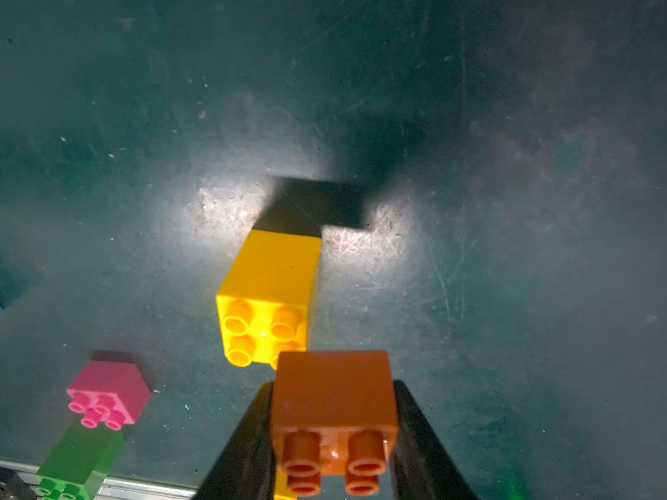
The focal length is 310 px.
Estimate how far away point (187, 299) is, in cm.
16.8
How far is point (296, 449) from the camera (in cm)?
6.9
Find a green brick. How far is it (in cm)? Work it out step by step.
Position in the image: (71, 475)
Edges: (54, 447), (103, 480)
Apparent size = sqrt((103 - 54)^2 + (480 - 447)^2) = 59 px
Real size ≈ 4.1 cm
Distance from the camera = focal length * real size / apparent size = 310 * 4.1 / 59 = 21.5 cm
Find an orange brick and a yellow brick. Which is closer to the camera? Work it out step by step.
Orange brick: at (334, 415), depth ≈ 7.1 cm
Yellow brick: at (266, 296), depth ≈ 10.8 cm
Comparison: 7.1 < 10.8
Closer: orange brick
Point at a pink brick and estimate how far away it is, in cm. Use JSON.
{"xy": [108, 392], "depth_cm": 18.6}
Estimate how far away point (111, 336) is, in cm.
19.1
